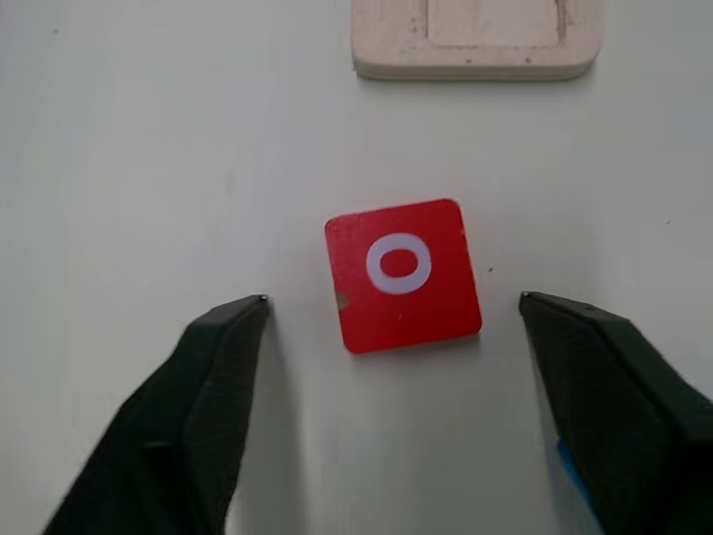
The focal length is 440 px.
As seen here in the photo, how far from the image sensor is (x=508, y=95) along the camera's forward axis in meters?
0.11

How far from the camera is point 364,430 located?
0.10 metres

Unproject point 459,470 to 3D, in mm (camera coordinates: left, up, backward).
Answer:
(-25, -47, -101)

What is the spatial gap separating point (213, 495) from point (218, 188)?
7.1 cm

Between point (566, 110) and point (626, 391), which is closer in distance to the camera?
point (626, 391)

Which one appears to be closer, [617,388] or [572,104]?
[617,388]

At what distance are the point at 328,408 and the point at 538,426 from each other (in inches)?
1.94

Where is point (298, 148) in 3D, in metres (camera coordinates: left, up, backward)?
(0.013, 0.030, -0.110)

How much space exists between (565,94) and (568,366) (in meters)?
0.07

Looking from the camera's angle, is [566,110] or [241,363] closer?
[241,363]

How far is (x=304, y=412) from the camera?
4.09 inches

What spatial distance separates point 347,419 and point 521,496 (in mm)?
43

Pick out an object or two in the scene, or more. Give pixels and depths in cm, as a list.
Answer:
- loose red tile (401, 273): 9.6 cm

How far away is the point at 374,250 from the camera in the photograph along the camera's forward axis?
97 mm

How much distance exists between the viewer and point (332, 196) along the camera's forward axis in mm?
109

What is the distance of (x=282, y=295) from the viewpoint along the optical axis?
10.6 cm

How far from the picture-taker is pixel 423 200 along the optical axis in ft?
0.35

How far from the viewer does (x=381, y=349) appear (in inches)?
3.77
